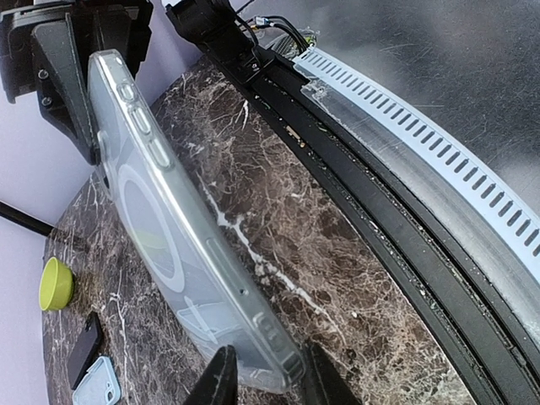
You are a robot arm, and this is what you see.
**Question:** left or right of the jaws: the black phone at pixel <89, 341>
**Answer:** Left.

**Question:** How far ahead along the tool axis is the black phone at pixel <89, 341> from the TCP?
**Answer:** 181mm.

